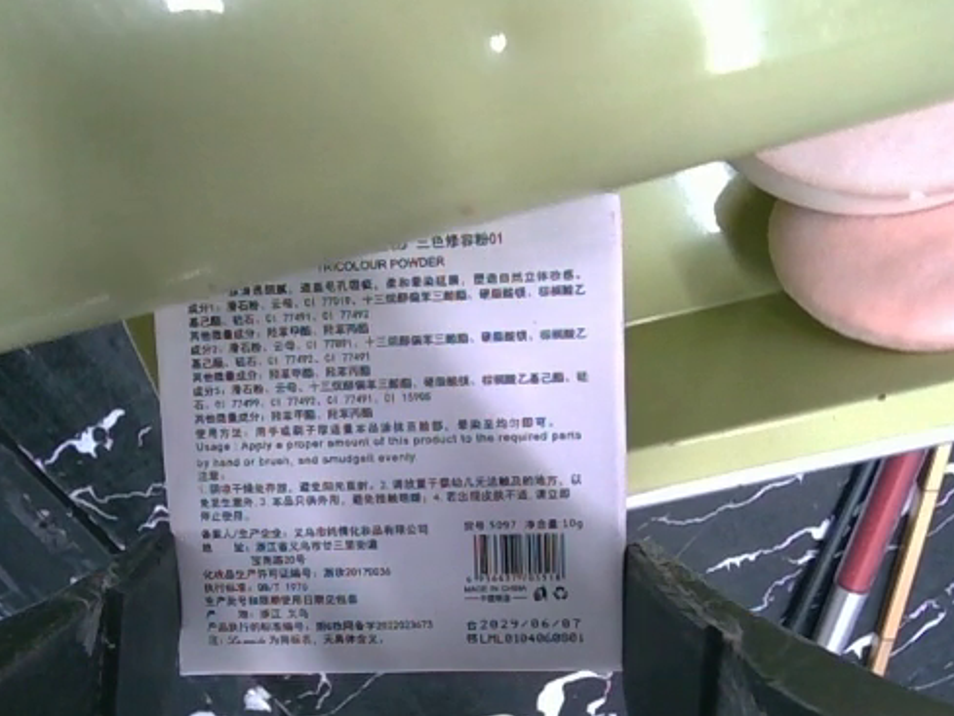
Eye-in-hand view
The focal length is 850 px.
Prompt: Would the pink disc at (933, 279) be cut away before the middle if you cropped the photo bit by bit from its left side?
Response: no

Prompt: Which half of the photo would you search to find the pink disc, left or right?
Response: right

